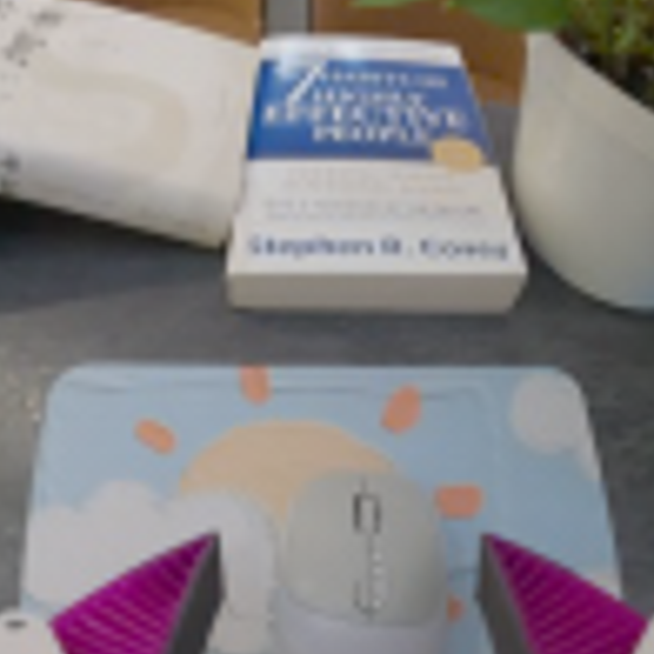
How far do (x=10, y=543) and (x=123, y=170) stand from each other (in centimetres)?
18.1

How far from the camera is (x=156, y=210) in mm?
275

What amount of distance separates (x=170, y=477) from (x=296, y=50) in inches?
11.22

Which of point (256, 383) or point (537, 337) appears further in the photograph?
point (537, 337)

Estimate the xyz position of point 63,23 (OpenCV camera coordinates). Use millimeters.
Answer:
(-162, -184, 295)

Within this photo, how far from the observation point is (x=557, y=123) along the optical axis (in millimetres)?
233

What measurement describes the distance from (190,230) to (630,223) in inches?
8.31

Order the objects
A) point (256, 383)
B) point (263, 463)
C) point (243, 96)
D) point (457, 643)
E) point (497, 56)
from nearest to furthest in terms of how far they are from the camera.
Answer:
point (457, 643) < point (263, 463) < point (256, 383) < point (243, 96) < point (497, 56)

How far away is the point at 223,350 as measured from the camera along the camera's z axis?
0.895 feet

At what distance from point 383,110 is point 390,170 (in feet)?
0.177

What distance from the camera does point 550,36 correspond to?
0.204 metres

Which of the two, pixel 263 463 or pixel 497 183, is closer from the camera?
pixel 263 463

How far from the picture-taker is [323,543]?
7.65 inches

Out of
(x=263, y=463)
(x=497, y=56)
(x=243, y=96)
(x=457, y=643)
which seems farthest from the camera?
(x=497, y=56)

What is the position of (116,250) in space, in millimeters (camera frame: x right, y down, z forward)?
(-115, -42, 304)

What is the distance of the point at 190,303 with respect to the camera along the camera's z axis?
0.286 meters

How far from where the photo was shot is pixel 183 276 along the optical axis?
29.5 cm

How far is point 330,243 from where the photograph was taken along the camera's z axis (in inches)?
10.70

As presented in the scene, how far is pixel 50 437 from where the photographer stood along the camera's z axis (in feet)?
0.793

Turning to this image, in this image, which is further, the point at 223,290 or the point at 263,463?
the point at 223,290

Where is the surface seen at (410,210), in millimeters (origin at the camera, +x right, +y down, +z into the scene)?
(41, -58, 285)

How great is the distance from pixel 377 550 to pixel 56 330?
0.626 ft

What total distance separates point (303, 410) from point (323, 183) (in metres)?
0.117
